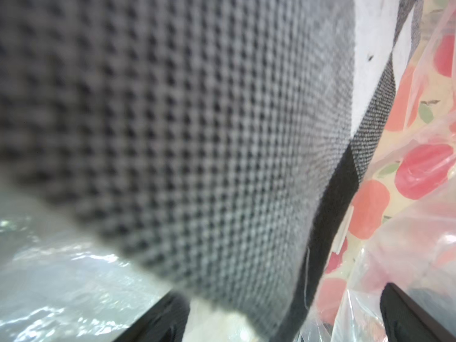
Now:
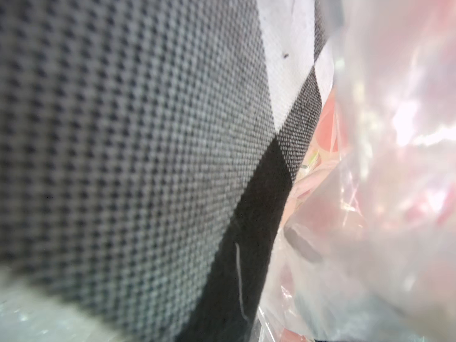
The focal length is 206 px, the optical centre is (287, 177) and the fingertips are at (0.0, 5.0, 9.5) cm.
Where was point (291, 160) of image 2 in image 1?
[360, 163]
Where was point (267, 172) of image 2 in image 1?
[339, 178]
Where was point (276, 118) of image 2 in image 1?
[353, 124]
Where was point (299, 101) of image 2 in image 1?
[375, 98]
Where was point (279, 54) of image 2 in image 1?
[365, 58]
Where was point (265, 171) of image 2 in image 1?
[337, 178]
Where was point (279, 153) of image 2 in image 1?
[351, 158]
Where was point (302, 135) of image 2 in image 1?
[373, 134]
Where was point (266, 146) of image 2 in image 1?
[342, 154]
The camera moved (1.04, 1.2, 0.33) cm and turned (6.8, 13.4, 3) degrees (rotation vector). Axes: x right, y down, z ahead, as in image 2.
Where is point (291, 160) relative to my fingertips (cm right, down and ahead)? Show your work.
In image 1: (360, 163)
Lens distortion: small
Corrected for the turn = (360, 163) rotated by (-6.8, -13.4, -3) degrees = (309, 185)
Disparity in y = 185 − 160 = 25 px
Pixels from centre = 185 − 177 = 8 px
Depth = (focal length × move down − pixels from centre × move ahead) / disparity = (206 × 1.2 − 8 × 0.33) / 25 = (247.2 − 2.64) / 25 = 244.56 / 25 = 9.8 cm
Right of the camera = (x − centre x) × depth / focal length = (291 − 287) × 9.8 / 206 = 0.2 cm
Down from the camera = (y − centre y) × depth / focal length = (160 − 177) × 9.8 / 206 = -0.8 cm
Offset = (right, down, depth) − fingertips = (0.2, -0.8, 9.8) − (0.0, 5.0, 9.5) = (0.2, -5.8, 0.3) cm
Is that point where the fingertips would close? no
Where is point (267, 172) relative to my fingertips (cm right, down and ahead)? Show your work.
In image 1: (339, 178)
Lens distortion: small
Corrected for the turn = (339, 178) rotated by (-6.8, -13.4, -3) degrees = (291, 201)
Disparity in y = 201 − 172 = 29 px
Pixels from centre = 201 − 177 = 24 px
Depth = (focal length × move down − pixels from centre × move ahead) / disparity = (206 × 1.2 − 24 × 0.33) / 29 = (247.2 − 7.92) / 29 = 239.28 / 29 = 8.3 cm
Right of the camera = (x − centre x) × depth / focal length = (267 − 287) × 8.3 / 206 = -0.8 cm
Down from the camera = (y − centre y) × depth / focal length = (172 − 177) × 8.3 / 206 = -0.2 cm
Offset = (right, down, depth) − fingertips = (-0.8, -0.2, 8.3) − (0.0, 5.0, 9.5) = (-0.8, -5.2, -1.2) cm
Is that point where the fingertips would close? no
